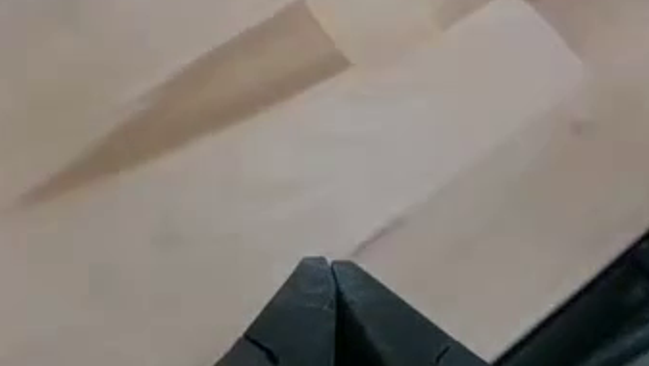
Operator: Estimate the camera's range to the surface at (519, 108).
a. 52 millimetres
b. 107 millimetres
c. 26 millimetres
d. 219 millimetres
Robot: d.
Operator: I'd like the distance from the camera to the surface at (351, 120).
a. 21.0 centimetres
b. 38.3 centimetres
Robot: a.
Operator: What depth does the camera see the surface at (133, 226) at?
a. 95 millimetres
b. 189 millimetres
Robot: b.
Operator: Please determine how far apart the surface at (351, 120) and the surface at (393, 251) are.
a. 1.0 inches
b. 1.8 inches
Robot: b.
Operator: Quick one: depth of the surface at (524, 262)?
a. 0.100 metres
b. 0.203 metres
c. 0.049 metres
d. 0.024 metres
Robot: b.
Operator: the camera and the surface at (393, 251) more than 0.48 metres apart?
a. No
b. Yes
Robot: a.
